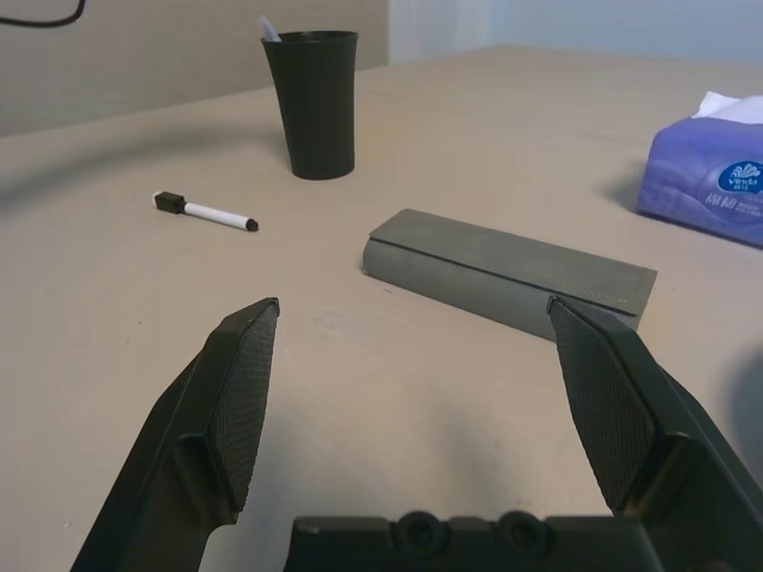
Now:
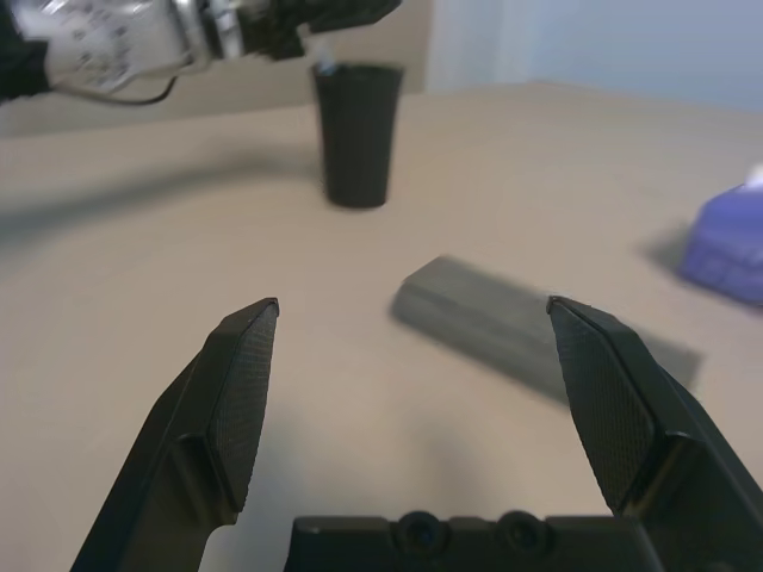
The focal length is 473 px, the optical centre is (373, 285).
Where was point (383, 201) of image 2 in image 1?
[349, 170]
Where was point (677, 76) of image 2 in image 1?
[631, 28]
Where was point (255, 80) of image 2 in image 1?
[212, 67]
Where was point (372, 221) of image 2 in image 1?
[338, 189]
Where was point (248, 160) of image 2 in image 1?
[210, 143]
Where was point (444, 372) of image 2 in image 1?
[415, 317]
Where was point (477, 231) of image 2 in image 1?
[441, 188]
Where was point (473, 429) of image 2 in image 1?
[446, 365]
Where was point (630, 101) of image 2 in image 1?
[587, 57]
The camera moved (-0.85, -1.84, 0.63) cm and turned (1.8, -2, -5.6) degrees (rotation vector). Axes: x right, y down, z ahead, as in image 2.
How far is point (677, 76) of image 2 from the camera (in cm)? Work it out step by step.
Same point in image 1: (631, 28)
Lens distortion: small
With the camera's turn undone = (631, 28) rotated by (-1.8, 2, 5.6) degrees = (672, 69)
Parallax in y = 69 - 76 = -7 px, too small to triangulate
Depth by eye: about 102.2 cm
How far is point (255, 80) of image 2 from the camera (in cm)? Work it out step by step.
Same point in image 1: (212, 67)
Lens distortion: small
With the camera's turn undone = (212, 67) rotated by (-1.8, 2, 5.6) degrees = (253, 73)
Parallax in y = 73 - 80 = -7 px, too small to triangulate
Depth by eye: about 107.5 cm
